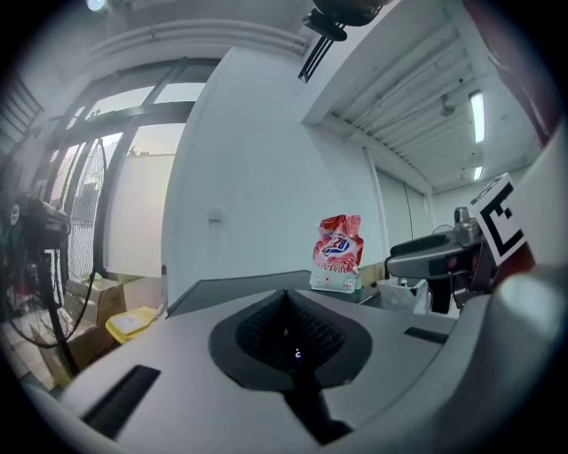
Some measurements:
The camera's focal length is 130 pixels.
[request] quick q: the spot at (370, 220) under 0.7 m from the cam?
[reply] No.
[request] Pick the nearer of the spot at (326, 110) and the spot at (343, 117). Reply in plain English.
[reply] The spot at (326, 110) is closer to the camera.
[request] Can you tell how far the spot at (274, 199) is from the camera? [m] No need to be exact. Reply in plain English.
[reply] Its depth is about 1.1 m.
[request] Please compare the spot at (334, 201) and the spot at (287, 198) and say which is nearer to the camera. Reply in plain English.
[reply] Looks like the spot at (287, 198).
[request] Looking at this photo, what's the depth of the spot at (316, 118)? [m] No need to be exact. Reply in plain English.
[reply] Roughly 1.4 m from the viewpoint.
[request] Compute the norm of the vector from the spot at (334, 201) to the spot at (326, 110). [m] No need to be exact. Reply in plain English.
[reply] That's roughly 1.1 m.
